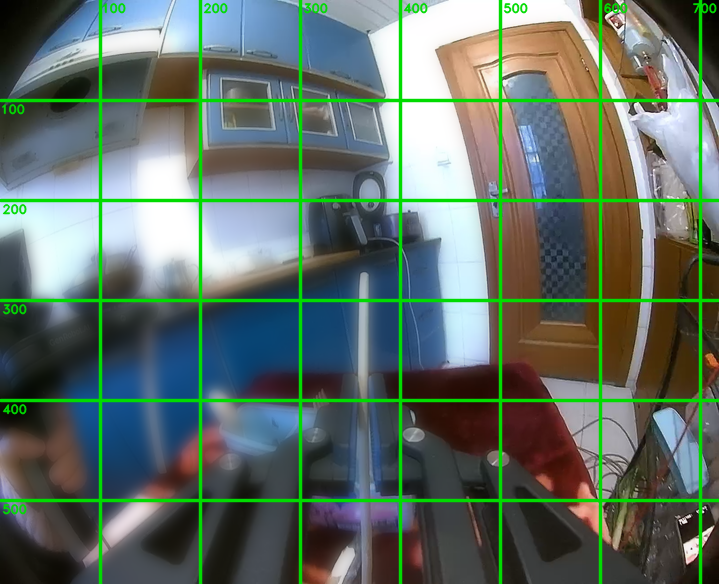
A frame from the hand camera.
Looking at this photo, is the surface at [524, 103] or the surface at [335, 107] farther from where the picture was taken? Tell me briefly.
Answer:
The surface at [335, 107] lies farther out.
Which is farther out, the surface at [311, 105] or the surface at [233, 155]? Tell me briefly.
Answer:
That would be the surface at [311, 105].
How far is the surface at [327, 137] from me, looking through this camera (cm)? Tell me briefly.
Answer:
Somewhere near 112.8 centimetres.
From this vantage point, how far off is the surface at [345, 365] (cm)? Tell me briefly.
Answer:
The surface at [345, 365] sits about 104.3 centimetres away.
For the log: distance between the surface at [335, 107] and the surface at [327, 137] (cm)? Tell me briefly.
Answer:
Close to 23.0 centimetres.
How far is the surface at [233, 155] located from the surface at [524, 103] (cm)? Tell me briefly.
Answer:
Approximately 136.0 centimetres.
